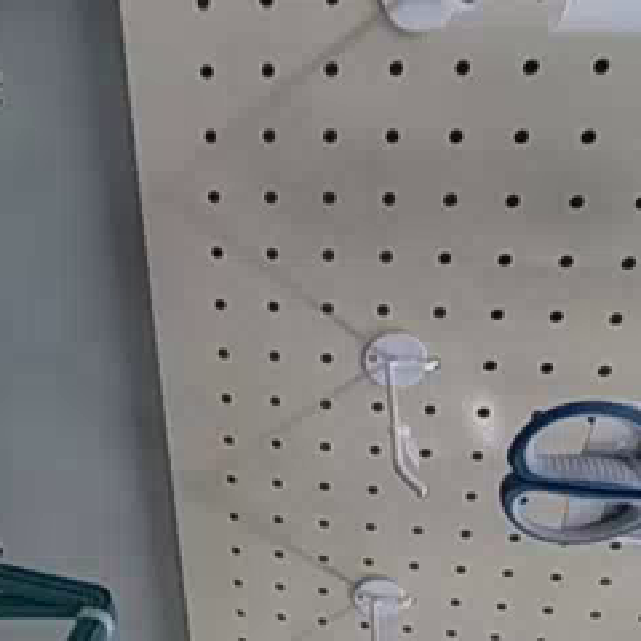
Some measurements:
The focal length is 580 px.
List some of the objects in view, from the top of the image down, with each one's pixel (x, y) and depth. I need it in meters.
- white pegboard hook: [396, 359]; 0.308 m
- white pegboard hook: [380, 599]; 0.378 m

